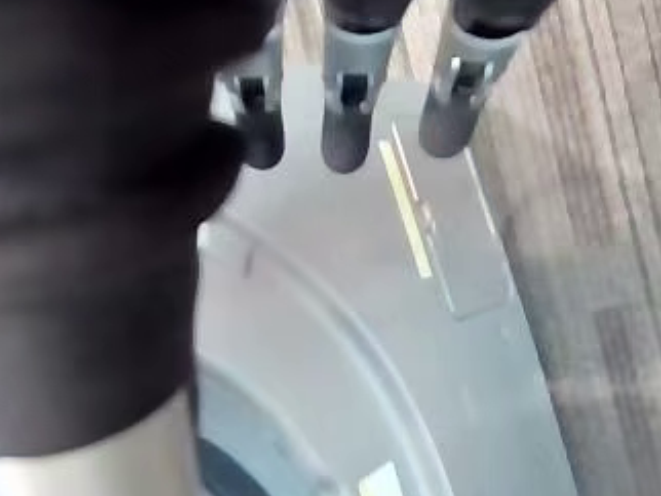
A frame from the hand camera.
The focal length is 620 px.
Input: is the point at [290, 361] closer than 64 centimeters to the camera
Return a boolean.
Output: True
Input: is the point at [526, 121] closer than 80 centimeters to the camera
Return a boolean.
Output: True
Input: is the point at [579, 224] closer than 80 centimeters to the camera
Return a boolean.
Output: True
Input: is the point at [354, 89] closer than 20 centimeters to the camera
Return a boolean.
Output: True
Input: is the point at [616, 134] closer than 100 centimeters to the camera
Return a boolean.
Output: True
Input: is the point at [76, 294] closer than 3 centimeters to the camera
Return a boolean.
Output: False
